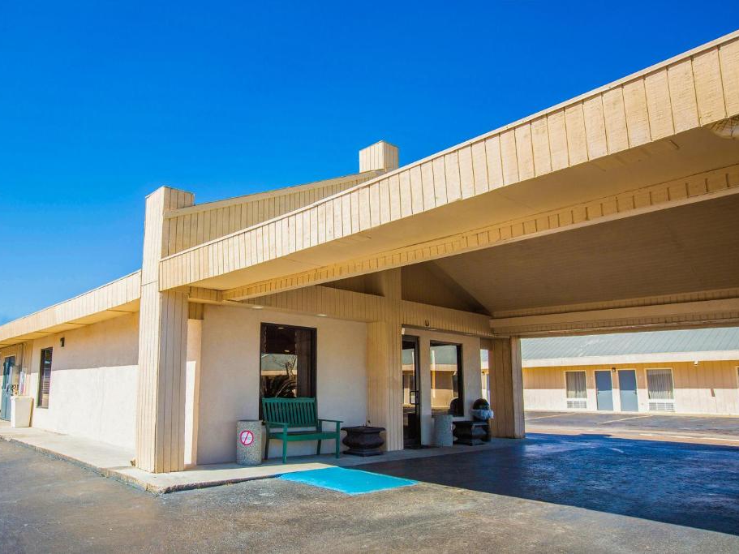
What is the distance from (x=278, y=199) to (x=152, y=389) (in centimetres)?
423

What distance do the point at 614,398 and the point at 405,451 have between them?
19743mm

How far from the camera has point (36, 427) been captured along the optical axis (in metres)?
16.0

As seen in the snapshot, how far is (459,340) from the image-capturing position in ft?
47.7

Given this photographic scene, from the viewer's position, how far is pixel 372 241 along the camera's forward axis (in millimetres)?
6254

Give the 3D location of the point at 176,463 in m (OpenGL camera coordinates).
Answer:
(-2.84, -2.74, -8.23)

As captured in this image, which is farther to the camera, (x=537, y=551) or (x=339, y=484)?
(x=339, y=484)

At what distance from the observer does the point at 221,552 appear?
4711 millimetres

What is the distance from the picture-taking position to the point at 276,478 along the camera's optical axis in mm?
8174

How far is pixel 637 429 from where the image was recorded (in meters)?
18.8

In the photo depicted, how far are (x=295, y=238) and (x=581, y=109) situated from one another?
11.2 ft

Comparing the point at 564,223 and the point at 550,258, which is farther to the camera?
the point at 550,258

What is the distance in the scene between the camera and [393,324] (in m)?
12.1

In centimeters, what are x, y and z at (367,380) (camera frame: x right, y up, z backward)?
(-4, -219, -1201)

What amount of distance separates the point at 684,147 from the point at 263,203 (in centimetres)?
761

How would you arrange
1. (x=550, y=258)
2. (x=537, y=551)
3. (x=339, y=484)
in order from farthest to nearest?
(x=550, y=258)
(x=339, y=484)
(x=537, y=551)

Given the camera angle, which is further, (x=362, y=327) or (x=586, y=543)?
(x=362, y=327)

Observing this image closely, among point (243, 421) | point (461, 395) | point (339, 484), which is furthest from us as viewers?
point (461, 395)

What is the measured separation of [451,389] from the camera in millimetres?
14491

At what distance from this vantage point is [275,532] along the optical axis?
5331mm

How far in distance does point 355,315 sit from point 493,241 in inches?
223

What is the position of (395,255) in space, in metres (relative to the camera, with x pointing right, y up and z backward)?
(0.32, 0.27, -7.06)

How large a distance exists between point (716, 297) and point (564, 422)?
12.2 meters
